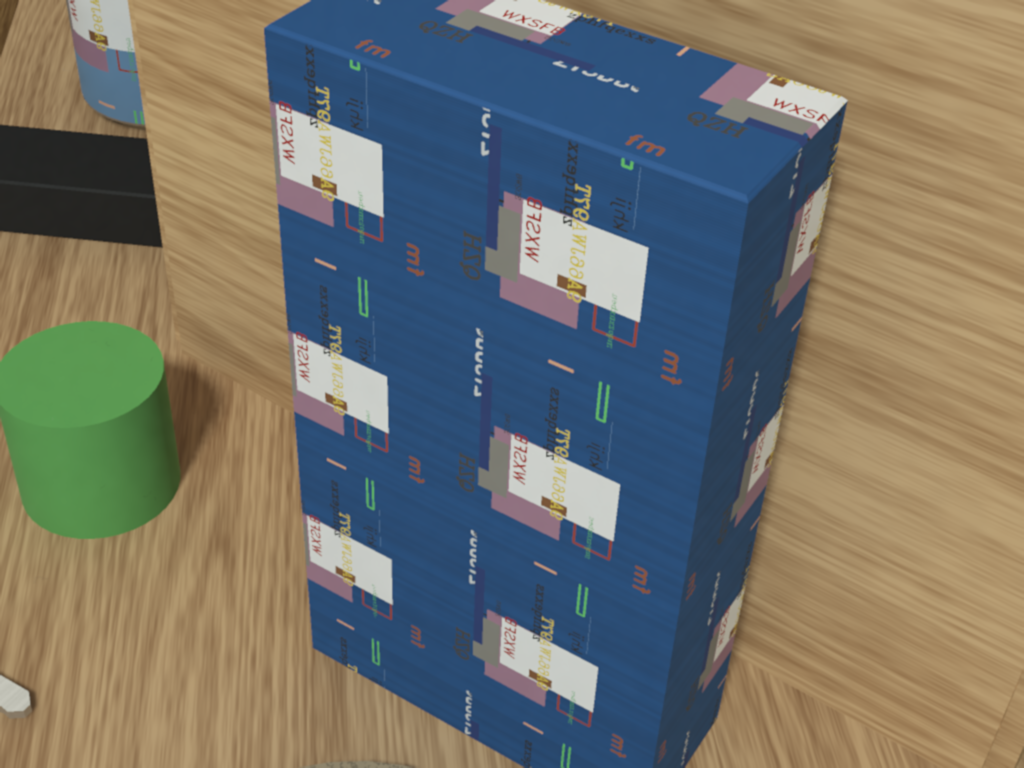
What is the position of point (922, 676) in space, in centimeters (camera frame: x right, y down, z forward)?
(9.4, 6.7, 33.5)

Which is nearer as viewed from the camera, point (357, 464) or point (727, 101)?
point (727, 101)

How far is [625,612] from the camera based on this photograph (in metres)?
0.290

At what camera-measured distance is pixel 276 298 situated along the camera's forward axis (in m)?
0.409

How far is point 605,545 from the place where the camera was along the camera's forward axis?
11.09 inches

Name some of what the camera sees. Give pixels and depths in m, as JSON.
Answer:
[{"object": "box", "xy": [537, 357], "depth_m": 0.264}]

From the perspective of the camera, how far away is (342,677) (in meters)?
0.361

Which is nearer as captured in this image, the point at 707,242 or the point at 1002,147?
the point at 707,242

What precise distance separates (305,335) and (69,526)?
128 mm

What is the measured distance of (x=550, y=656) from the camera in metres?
0.312

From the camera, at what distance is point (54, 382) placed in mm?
380

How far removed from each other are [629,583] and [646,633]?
0.041 feet

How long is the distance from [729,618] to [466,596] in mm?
58

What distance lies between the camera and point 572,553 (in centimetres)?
28.9

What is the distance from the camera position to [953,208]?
10.52 inches

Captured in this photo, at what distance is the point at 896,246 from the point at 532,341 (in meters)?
0.074

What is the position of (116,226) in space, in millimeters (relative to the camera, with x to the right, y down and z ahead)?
(-133, -53, 491)

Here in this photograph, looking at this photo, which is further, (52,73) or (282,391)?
(52,73)
